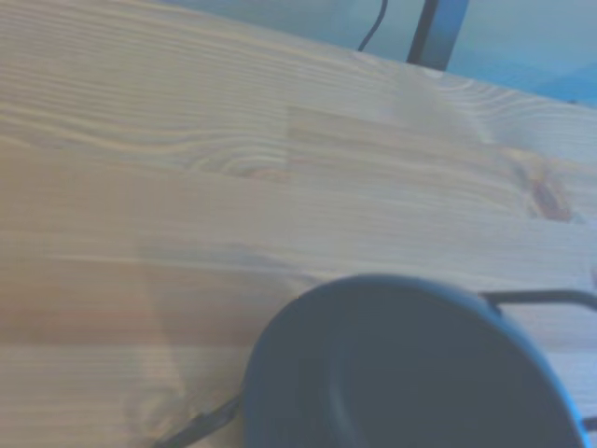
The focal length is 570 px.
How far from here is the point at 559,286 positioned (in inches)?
13.81

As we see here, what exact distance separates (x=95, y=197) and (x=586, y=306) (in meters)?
0.29

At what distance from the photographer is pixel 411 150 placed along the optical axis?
33.3 cm

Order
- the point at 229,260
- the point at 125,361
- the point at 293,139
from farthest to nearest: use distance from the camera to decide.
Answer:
the point at 293,139, the point at 229,260, the point at 125,361

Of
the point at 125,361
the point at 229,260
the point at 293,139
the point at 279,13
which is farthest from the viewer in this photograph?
the point at 279,13

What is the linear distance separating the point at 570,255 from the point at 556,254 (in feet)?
0.04

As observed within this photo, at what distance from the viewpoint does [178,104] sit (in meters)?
0.28

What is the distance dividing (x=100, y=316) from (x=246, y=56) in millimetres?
153

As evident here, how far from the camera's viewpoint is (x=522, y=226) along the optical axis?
0.35 m

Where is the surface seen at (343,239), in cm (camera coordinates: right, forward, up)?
(2.5, 30.0, -0.6)

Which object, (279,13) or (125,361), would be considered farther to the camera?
(279,13)

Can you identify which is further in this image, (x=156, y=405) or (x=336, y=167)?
(x=336, y=167)

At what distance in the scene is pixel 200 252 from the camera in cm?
26.7

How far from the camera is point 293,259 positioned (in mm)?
285

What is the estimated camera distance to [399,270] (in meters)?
0.31

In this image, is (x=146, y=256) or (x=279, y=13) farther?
(x=279, y=13)

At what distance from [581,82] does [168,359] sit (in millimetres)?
839

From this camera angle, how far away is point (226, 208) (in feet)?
0.91

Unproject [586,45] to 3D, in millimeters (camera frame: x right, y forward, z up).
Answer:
(396, 793, 250)

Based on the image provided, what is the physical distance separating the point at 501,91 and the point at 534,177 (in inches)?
2.38

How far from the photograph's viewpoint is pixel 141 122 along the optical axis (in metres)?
0.27

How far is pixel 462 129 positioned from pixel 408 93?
41 millimetres

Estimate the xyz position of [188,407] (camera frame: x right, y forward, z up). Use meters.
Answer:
(-0.046, 0.247, -0.077)
